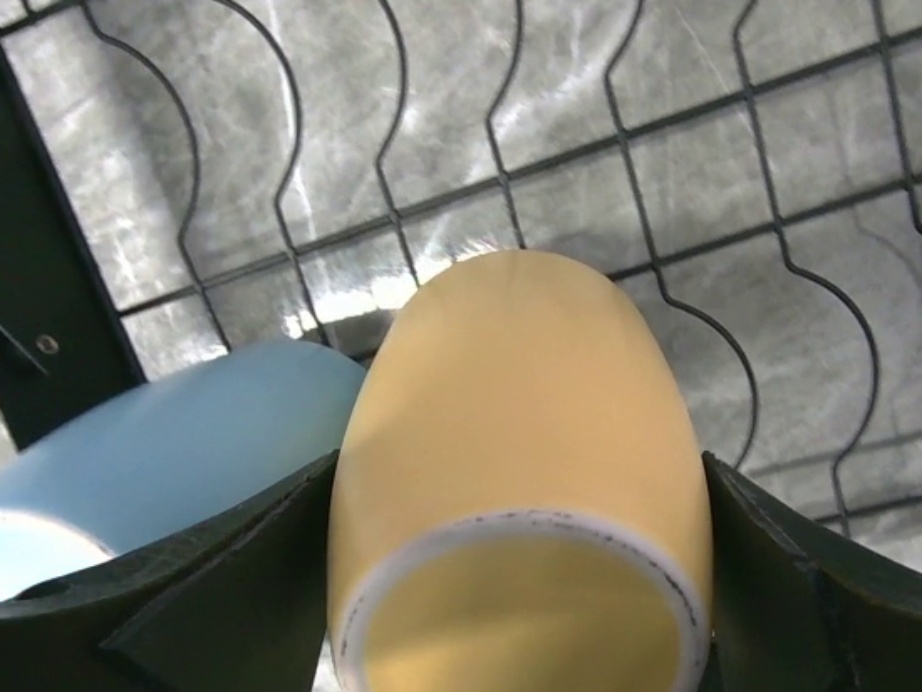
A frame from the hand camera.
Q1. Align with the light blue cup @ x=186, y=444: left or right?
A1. left

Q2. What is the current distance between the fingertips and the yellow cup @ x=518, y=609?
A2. 5.4 centimeters

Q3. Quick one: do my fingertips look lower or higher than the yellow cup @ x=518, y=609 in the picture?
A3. higher

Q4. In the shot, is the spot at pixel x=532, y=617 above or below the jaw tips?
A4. below

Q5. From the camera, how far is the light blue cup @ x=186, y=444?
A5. 13.9 centimeters

